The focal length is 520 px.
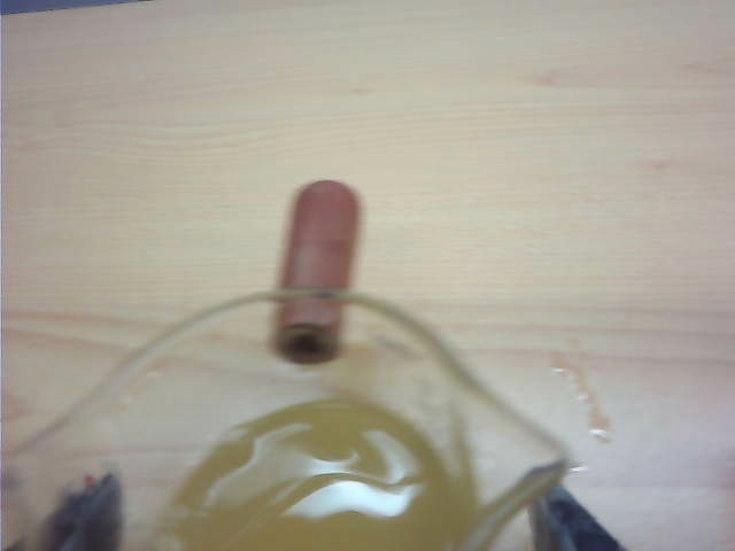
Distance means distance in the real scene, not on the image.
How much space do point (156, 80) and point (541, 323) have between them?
266 millimetres

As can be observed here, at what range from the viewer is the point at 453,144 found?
0.735 ft

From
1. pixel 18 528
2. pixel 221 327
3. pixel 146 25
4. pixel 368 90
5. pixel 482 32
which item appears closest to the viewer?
pixel 18 528

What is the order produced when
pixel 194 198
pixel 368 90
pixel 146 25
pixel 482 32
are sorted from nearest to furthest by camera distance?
pixel 194 198 < pixel 368 90 < pixel 482 32 < pixel 146 25

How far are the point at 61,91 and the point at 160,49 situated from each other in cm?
6.8

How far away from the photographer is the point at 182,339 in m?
0.158

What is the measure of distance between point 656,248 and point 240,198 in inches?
5.95

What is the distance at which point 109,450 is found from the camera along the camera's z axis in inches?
5.30

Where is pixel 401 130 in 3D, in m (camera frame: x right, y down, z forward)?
(0.012, -0.065, 0.237)

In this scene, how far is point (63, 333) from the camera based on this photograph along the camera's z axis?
0.165 meters

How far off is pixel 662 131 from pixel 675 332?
0.361ft

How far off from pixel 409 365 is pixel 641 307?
2.72 inches

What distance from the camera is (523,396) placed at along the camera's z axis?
0.435 ft

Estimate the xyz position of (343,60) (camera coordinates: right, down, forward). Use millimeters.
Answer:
(-17, -123, 302)

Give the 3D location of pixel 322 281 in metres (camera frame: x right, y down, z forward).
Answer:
(-0.017, 0.003, 0.167)

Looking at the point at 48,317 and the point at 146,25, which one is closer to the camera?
the point at 48,317

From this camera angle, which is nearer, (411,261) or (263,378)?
(263,378)

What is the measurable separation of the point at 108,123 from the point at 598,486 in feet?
0.894

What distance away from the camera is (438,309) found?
15.7cm

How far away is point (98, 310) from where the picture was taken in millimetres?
171

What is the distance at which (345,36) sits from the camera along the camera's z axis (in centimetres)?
33.0

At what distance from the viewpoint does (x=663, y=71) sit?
0.254m

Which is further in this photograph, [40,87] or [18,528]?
[40,87]
